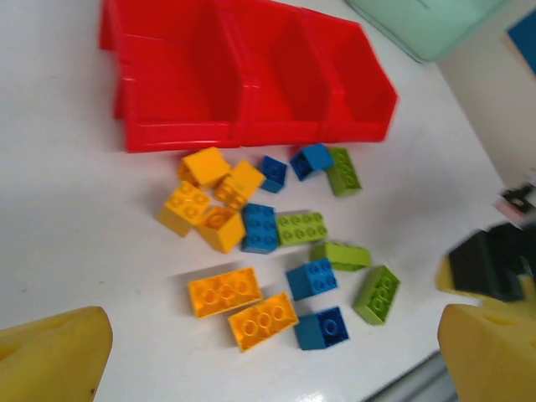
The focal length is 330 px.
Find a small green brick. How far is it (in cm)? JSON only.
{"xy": [343, 177], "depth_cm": 42.6}
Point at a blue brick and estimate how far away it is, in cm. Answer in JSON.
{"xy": [313, 278], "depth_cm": 32.0}
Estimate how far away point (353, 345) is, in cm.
35.4
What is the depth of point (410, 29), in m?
0.689
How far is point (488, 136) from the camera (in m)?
0.757
